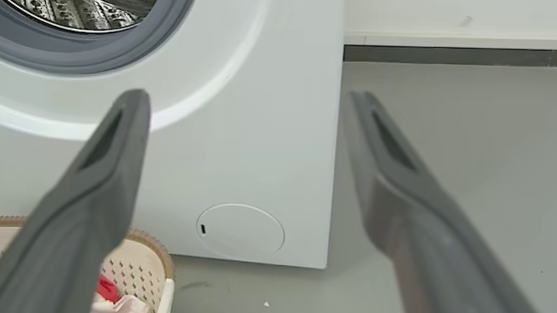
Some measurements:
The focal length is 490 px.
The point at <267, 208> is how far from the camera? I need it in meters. It's about 0.615 m away.
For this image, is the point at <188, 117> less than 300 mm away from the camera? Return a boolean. False
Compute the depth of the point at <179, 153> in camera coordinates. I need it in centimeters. Roughly 56.4 cm from the viewpoint.
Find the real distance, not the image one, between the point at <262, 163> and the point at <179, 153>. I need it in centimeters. That's roughly 9.5 cm.
